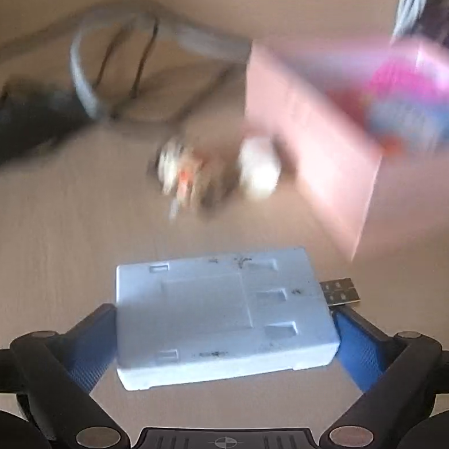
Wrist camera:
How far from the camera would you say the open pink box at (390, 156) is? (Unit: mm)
The depth is 217 mm.
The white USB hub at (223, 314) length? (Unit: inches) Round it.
Roughly 3 in at its longest.
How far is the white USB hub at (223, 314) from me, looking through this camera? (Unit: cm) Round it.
14 cm or so.
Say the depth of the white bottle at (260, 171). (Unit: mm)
Approximately 296 mm.
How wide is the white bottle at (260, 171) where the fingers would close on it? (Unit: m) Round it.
I'd put it at 0.03 m.
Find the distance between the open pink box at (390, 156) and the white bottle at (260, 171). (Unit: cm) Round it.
It comes to 10 cm.
